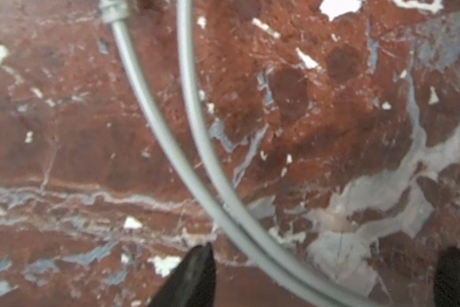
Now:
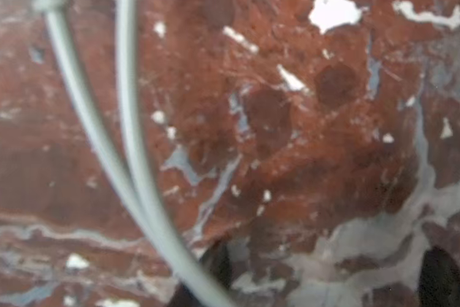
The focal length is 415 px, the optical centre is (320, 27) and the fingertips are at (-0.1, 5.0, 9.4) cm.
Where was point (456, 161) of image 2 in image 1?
[442, 123]
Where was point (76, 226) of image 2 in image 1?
[132, 192]
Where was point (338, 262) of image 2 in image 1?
[349, 215]
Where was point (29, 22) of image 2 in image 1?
[98, 20]
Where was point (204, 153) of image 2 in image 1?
[237, 124]
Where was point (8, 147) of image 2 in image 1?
[78, 125]
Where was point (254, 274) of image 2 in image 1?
[279, 228]
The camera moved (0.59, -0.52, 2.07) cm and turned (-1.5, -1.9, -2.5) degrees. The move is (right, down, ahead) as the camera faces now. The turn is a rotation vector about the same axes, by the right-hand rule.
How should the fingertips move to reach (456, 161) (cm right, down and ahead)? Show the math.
In image 1: (442, 123)
Lens distortion: small
Without the rotation = (442, 123) rotated by (1.5, 1.9, 2.5) degrees = (452, 118)
Shift in y = 118 − 161 = -43 px
Pixels from centre = 118 − 27 = 91 px
Depth = (focal length × move down − pixels from centre × move ahead) / shift = (415 × (-0.52) − 91 × 2.07) / (-43) = (-215.8 − 188.37) / (-43) = -404.17 / (-43) = 9.4 cm
Right of the camera ≈ 3.1 cm
Down from the camera ≈ 2.8 cm
From the fingertips = (right, down, depth) − fingertips = (3.1, 2.8, 9.4) − (-0.1, 5.0, 9.4) = (3.2, -2.2, 0.0) cm
Between the fingers? no
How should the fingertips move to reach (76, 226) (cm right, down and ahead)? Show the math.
In image 1: (132, 192)
Lens distortion: small
Without the rotation = (132, 192) rotated by (1.5, 1.9, 2.5) degrees = (143, 169)
Shift in x = 143 − 76 = 67 px
Pixels from centre = 143 − 320 = -177 px
Depth = (focal length × move right − pixels from centre × move ahead) / shift = (415 × 0.59 − (-177) × 2.07) / 67 = (244.85 − (-366.39)) / 67 = 611.24 / 67 = 9.1 cm
Right of the camera ≈ -5.4 cm
Down from the camera ≈ 4.1 cm
From the fingertips = (right, down, depth) − fingertips = (-5.4, 4.1, 9.1) − (-0.1, 5.0, 9.4) = (-5.3, -0.9, -0.3) cm
Between the fingers? no
